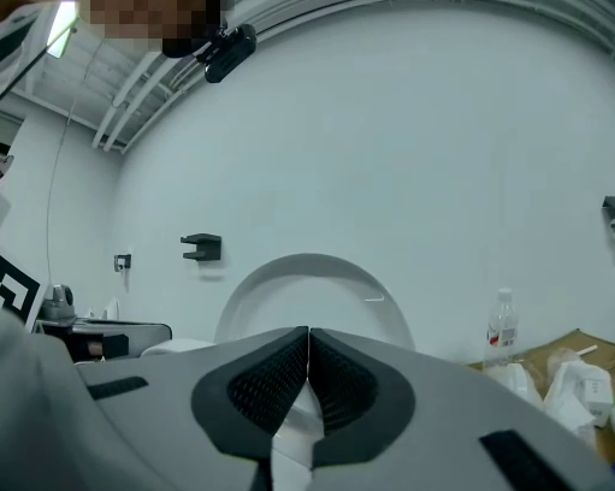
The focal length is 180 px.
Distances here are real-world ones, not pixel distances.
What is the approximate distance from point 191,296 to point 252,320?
0.608 metres

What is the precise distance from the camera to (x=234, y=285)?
0.655 meters

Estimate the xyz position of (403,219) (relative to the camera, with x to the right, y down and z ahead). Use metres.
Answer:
(0.264, -0.071, 0.460)

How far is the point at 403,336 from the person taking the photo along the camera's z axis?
0.220 meters

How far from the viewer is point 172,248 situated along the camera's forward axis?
85.1cm

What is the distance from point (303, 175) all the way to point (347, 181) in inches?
6.13

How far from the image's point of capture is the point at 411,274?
43.5 centimetres

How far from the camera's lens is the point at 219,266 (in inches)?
27.39

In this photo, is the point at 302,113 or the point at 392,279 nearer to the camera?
the point at 392,279

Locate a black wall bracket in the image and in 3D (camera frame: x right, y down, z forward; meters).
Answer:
[203, 247], at (-0.424, 0.008, 0.689)

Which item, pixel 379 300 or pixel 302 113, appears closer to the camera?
pixel 379 300

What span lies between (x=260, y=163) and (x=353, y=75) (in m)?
0.550

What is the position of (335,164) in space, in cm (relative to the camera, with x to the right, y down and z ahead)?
(9.0, -26.7, 56.0)

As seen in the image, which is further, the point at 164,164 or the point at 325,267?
the point at 164,164

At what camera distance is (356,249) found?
50.1 centimetres

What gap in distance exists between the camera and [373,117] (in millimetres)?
529

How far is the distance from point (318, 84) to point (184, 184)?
0.859m

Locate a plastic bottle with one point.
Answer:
(502, 329)

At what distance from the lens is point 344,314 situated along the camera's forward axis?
27.8cm

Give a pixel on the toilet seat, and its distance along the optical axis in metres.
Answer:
(313, 302), 0.301 metres
